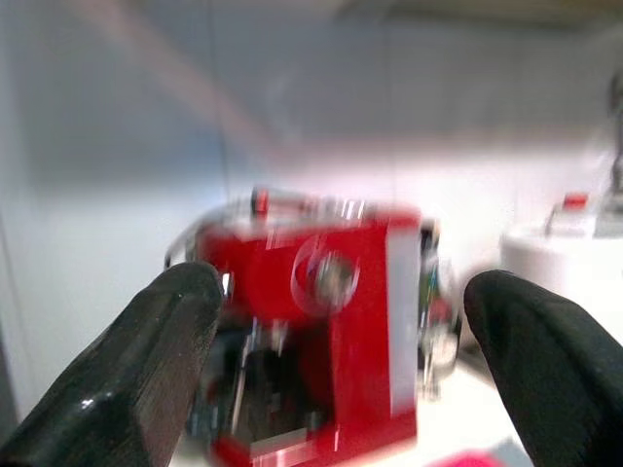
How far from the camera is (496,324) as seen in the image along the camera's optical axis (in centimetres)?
8.8

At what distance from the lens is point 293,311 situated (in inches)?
15.68

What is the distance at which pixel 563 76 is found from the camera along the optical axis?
862 mm

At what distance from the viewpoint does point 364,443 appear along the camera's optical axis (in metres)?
0.47

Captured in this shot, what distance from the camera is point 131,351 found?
62 mm

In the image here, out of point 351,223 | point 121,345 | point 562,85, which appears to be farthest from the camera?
point 562,85

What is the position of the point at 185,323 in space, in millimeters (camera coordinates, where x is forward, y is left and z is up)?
(77, 25, -17)

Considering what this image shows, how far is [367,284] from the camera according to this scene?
1.433ft

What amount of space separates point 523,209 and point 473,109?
0.24 m

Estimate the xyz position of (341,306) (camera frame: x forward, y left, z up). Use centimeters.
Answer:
(42.7, -2.9, -7.7)

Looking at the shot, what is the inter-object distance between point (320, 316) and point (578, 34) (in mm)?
899

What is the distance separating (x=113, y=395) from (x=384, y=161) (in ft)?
2.29

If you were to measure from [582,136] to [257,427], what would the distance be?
91.7 cm

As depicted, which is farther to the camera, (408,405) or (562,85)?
(562,85)

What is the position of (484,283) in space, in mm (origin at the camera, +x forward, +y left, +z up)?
(95, -41, -12)

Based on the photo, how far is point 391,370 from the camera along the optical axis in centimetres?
46.5

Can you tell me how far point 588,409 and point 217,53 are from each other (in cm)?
59.3

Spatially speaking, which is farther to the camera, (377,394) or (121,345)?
(377,394)

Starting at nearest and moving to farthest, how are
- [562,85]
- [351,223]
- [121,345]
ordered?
[121,345] < [351,223] < [562,85]

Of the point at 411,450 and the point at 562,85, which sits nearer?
the point at 411,450

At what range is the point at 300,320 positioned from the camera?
40.7 cm

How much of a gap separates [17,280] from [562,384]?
591mm

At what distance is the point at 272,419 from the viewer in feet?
1.60
